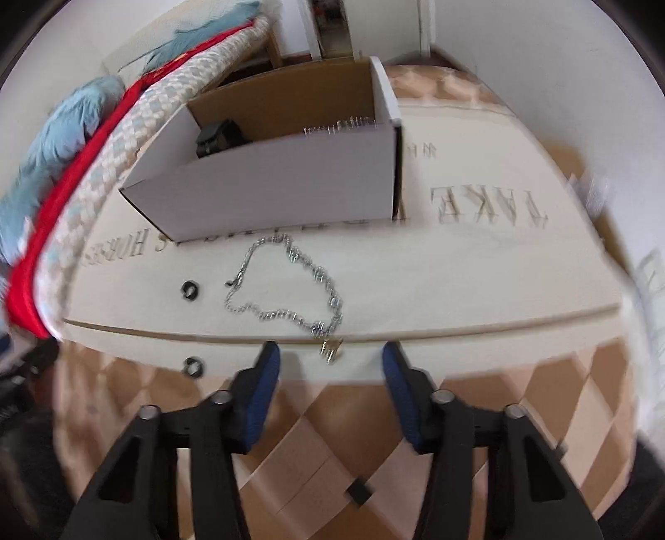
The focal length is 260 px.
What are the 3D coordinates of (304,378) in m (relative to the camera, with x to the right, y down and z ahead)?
(-0.014, 0.050, 0.127)

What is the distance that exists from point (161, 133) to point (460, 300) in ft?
0.821

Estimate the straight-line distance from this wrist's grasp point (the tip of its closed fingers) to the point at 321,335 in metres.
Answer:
0.011

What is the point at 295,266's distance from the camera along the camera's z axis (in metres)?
0.154

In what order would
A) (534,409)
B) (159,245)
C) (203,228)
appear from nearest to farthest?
(534,409), (203,228), (159,245)

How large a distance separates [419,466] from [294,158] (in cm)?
16.5

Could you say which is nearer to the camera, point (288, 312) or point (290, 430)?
point (290, 430)

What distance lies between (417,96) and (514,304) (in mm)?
244

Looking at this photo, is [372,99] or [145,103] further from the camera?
[145,103]

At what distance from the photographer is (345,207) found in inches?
5.82

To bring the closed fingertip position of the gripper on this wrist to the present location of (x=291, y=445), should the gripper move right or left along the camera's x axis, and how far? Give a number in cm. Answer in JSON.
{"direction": "left", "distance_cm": 2.2}

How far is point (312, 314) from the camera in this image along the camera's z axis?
0.461ft

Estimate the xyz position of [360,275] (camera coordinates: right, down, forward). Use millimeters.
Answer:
(17, -4, 145)

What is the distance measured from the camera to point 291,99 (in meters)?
0.182

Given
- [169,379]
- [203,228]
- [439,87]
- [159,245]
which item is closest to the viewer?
[169,379]

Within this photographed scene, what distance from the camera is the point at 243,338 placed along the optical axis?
0.141 meters

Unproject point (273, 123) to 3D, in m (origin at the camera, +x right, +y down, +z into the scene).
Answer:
(-0.054, -0.149, 0.204)

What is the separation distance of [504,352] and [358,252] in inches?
4.07

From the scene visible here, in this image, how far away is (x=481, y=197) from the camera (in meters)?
0.154

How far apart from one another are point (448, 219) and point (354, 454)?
14.9 centimetres

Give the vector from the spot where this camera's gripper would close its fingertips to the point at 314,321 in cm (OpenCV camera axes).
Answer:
(-1.0, -1.5, 0.9)

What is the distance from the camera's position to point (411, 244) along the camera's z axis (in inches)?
5.83

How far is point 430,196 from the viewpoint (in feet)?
0.526

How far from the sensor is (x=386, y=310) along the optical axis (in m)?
0.134

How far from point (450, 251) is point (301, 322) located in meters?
0.097

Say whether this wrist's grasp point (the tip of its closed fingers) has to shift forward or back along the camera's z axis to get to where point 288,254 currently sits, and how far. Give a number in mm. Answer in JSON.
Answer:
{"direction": "forward", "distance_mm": 30}
